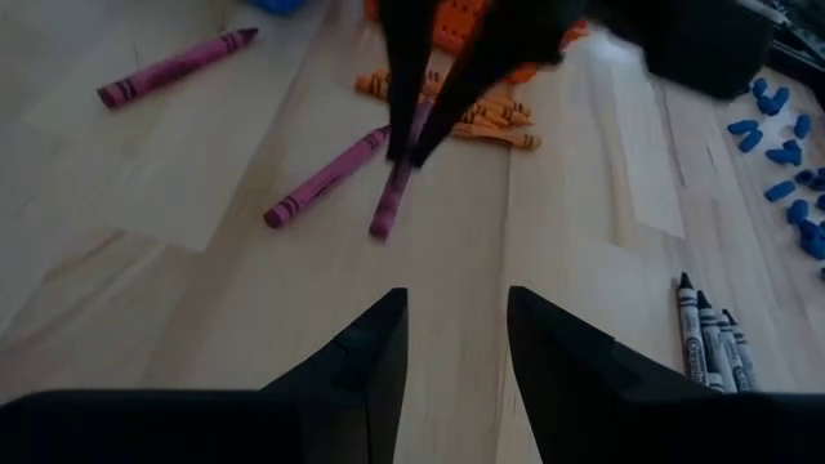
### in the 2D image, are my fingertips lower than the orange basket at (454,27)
Yes

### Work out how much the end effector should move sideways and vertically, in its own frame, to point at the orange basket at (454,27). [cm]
Right 1.4 cm and up 8.6 cm

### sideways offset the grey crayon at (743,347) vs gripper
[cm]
Right 17.8 cm

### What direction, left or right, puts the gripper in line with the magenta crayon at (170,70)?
Left

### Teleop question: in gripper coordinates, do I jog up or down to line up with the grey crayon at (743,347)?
Down

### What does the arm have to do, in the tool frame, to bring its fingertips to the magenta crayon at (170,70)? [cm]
Left 13.3 cm, up 5.9 cm and forward 12.8 cm

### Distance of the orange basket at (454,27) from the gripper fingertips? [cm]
22.9 cm

